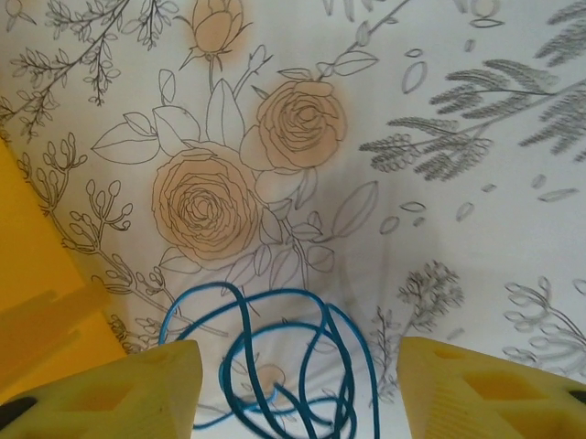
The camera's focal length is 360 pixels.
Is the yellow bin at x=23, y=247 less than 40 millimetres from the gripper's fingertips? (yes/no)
no
